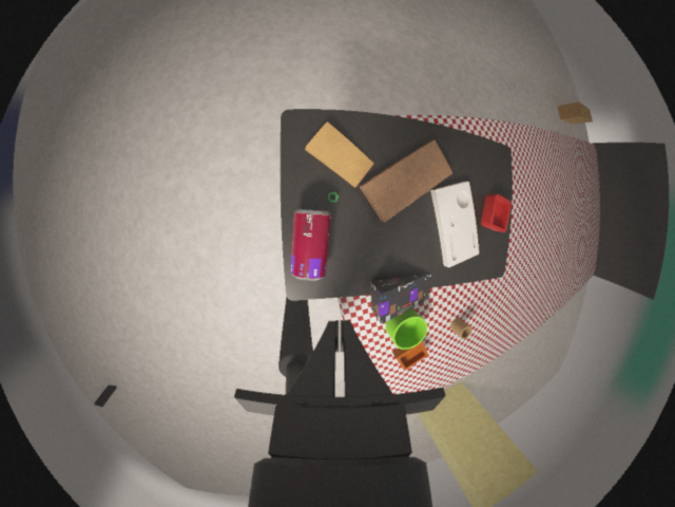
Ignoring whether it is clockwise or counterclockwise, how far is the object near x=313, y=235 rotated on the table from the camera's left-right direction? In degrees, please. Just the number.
84

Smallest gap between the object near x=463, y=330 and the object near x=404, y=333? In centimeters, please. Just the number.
11.8

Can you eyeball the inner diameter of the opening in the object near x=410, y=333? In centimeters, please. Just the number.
8.1

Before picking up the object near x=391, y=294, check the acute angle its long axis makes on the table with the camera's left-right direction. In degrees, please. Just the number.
3

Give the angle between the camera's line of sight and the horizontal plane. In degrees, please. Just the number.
74

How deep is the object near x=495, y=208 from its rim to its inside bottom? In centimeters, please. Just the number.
2.7

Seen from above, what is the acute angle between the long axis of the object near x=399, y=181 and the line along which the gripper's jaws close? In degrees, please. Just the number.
34

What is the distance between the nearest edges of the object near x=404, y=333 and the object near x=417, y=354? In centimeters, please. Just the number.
2.4

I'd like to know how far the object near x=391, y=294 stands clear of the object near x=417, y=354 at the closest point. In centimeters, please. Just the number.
10.5

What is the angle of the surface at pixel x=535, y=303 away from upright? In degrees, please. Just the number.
90

